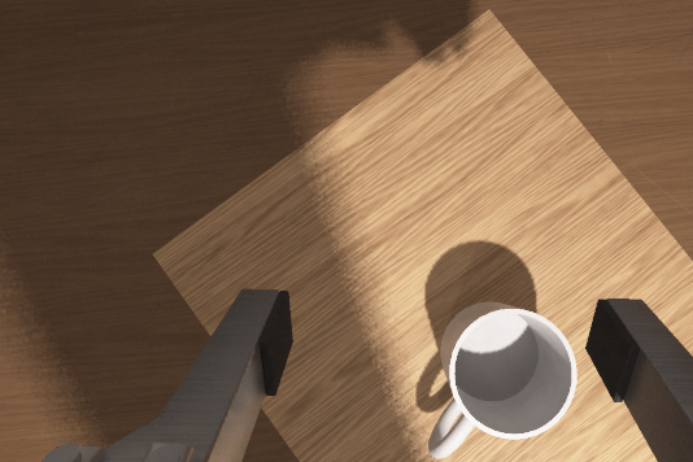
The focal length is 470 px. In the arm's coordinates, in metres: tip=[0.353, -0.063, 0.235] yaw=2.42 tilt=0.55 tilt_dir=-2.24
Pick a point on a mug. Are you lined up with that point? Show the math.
Mug: pixel (502, 375)
Spot straight below the gripper: (419, 291)
Error right in the image ≈ 0.063 m
Error up in the image ≈ -0.060 m
Image right, in the arm's axes = (cos(yaw), sin(yaw)) = (cos(2.42), sin(2.42)) = (-0.751, 0.661)
Image up, in the arm's axes = (-sin(yaw), cos(yaw)) = (-0.661, -0.751)
Move = error right × image right + error up × image up = 0.063 × (-0.751, 0.661) + (-0.060) × (-0.661, -0.751) = (-0.008, 0.087) m
Goal = tip + move = (0.353, -0.063) + (-0.008, 0.087) = (0.345, 0.024) m
Length of the move = √((-0.008)² + 0.087²) = 0.087 m
Lined up (within 0.02 m)? 0.087 ≥ 0.02, so no
